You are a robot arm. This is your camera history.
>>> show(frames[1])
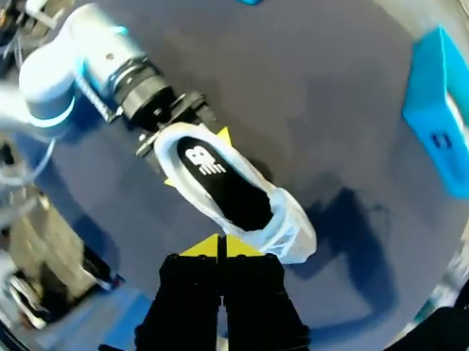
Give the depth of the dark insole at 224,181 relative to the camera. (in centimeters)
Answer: 29.0 centimetres
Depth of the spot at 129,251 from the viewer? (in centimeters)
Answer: 33.5 centimetres
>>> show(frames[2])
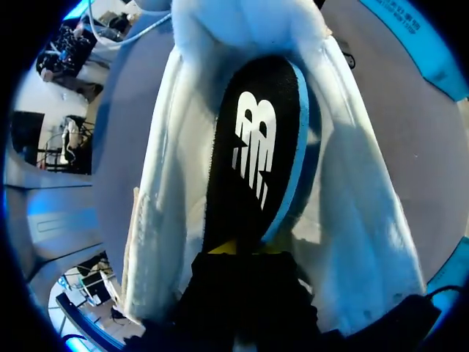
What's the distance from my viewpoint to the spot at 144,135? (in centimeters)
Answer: 15.0 centimetres
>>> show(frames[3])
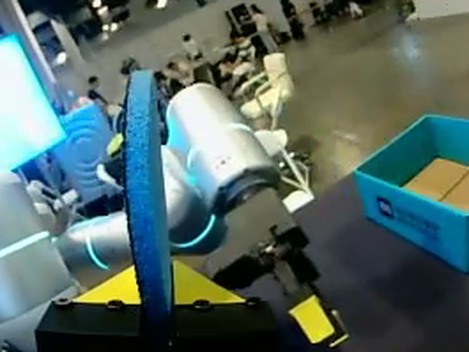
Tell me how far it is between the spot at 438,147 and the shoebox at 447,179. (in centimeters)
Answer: 12.3 centimetres
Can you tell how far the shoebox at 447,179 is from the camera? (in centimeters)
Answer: 87.3 centimetres
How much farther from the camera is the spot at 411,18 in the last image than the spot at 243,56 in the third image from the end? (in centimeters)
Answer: 567.6 centimetres
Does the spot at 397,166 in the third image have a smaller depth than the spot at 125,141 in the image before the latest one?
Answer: No
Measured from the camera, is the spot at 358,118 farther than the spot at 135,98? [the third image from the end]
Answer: Yes
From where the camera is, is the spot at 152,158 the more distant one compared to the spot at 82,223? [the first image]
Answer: No
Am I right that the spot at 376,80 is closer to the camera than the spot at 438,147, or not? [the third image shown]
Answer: No
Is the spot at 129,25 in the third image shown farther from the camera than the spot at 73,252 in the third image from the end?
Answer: Yes
